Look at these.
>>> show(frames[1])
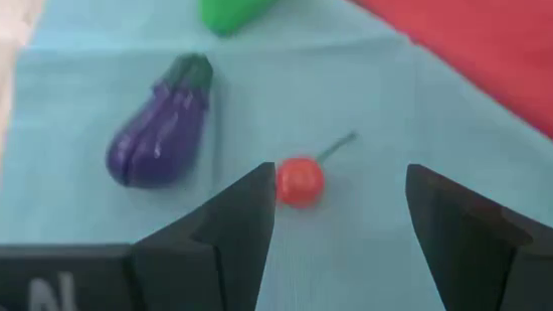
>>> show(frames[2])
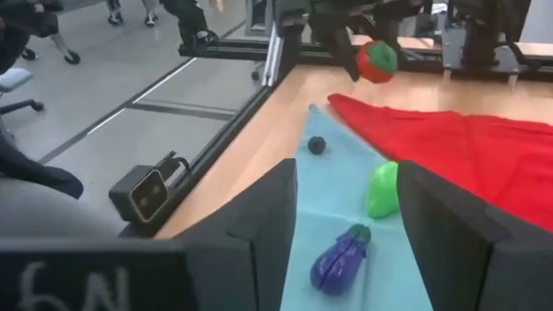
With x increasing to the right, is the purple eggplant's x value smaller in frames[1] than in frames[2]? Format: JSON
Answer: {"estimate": "yes"}
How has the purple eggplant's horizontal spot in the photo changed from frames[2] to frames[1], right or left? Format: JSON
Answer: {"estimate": "left"}
